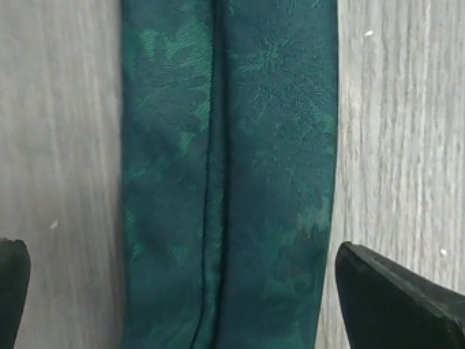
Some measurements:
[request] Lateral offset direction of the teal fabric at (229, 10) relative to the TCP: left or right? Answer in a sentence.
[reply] Compared with the jaws, the teal fabric is off to the right.
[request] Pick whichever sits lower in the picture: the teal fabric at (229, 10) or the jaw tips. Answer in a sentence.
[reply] In the picture, the jaw tips appear lower than the teal fabric at (229, 10).
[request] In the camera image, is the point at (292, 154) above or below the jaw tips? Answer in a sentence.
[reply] In the camera image, the point at (292, 154) is above the jaw tips.
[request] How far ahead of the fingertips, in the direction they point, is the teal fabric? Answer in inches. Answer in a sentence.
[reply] The approach-axis offset between the TCP and the teal fabric is 1.9 inches.
